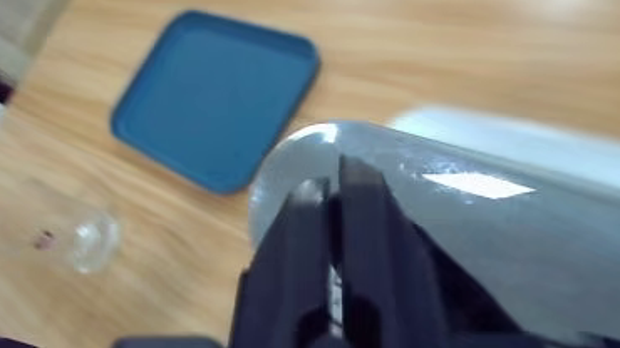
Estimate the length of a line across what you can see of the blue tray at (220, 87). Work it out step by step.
Physical size ≈ 16.5 cm
Opposite edges: (171, 167), (253, 25)
Size in pixels = √((253 - 171)² + (167 - 25)²) = 164 px
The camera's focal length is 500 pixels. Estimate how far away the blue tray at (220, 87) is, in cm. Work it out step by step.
Distance from the camera = focal length × physical size / size in pixels = 500 × 16.5 / 164 = 50.3 cm
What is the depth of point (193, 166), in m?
0.47
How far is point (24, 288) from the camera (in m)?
0.54
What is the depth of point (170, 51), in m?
0.56
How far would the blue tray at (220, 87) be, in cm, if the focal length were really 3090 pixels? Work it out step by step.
Distance from the camera = focal length × physical size / size in pixels = 3090 × 16.5 / 164 = 310.9 cm
